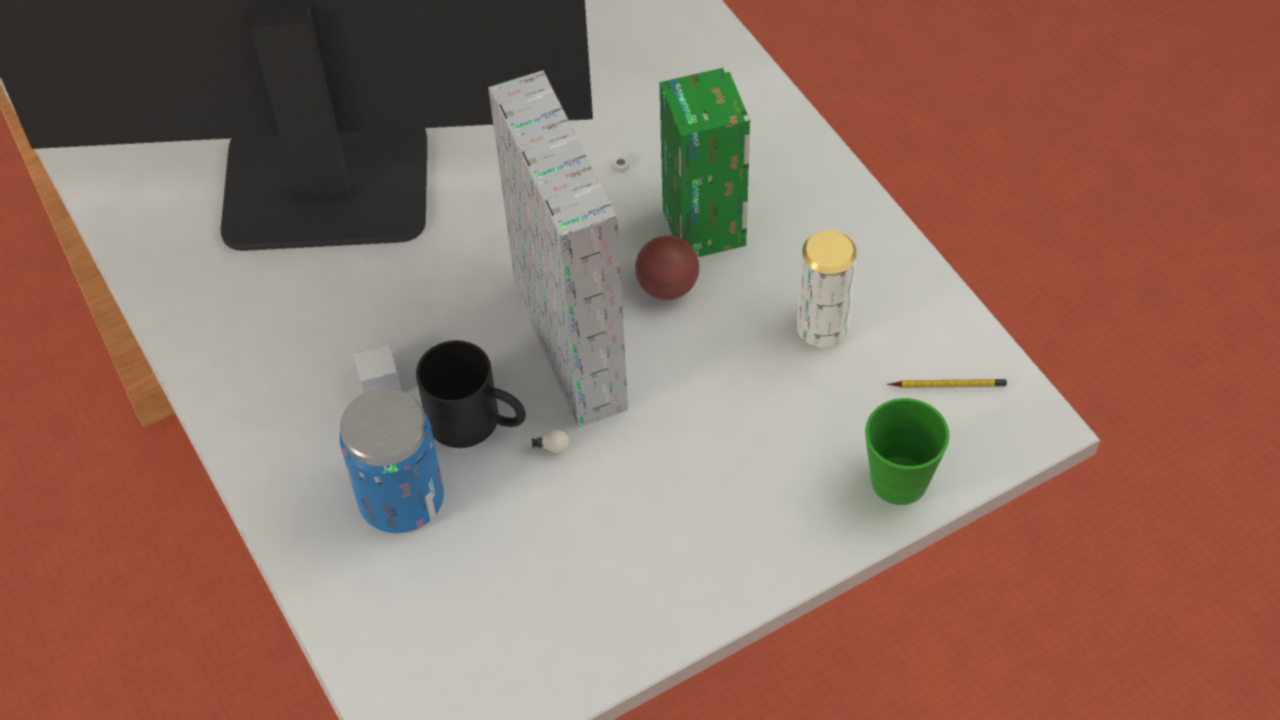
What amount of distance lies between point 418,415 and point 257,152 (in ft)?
1.644

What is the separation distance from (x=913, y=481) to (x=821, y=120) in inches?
20.00

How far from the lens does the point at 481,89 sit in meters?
1.991

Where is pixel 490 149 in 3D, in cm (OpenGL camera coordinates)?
(-16.5, 23.3, -213.6)

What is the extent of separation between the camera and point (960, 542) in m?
2.677

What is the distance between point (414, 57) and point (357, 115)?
10.7 cm

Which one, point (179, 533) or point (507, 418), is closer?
point (507, 418)

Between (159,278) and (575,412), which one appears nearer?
(575,412)

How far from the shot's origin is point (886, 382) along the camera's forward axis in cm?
194.7

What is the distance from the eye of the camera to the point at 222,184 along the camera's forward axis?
2.118 metres

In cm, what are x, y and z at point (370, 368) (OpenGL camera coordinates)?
(-26.8, -0.8, -192.2)

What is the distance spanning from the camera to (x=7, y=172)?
3.104m

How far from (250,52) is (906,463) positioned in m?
0.769

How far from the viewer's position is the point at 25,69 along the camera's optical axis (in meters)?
1.935

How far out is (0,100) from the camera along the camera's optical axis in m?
2.239

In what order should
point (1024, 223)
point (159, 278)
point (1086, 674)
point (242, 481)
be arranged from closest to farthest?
point (242, 481), point (159, 278), point (1086, 674), point (1024, 223)

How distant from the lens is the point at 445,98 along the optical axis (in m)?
1.999
